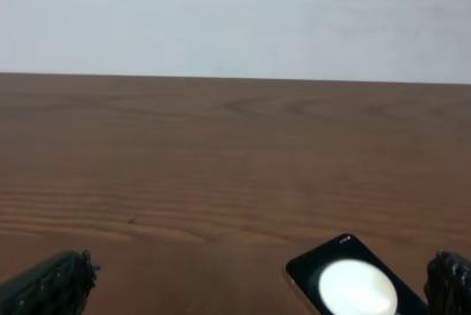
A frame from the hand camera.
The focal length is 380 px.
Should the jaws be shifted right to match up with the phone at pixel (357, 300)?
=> Yep
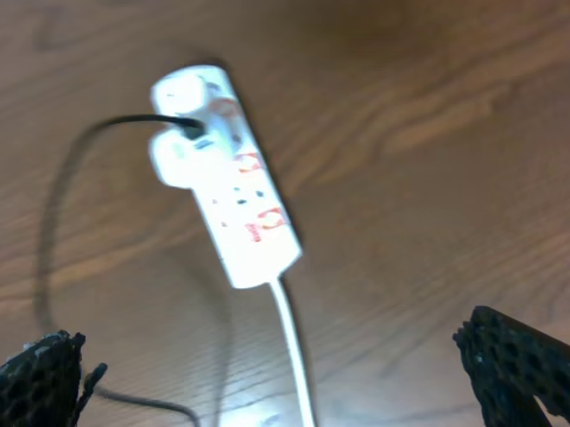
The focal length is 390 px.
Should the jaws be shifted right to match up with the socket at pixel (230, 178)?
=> Nope
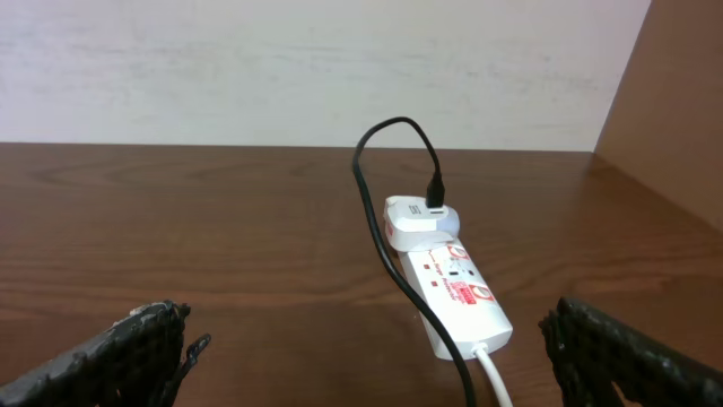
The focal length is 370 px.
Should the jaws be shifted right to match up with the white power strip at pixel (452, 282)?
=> Yep
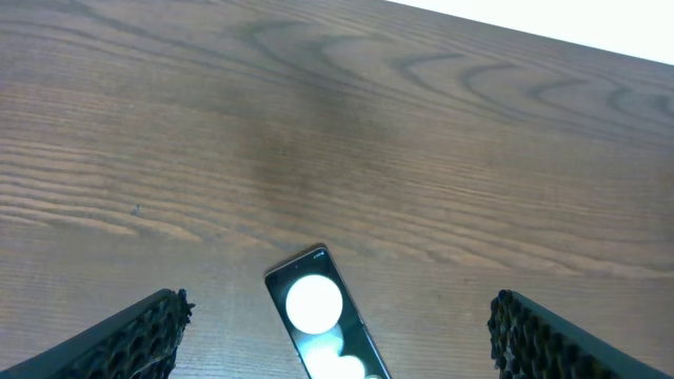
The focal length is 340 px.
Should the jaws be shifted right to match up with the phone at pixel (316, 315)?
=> Nope
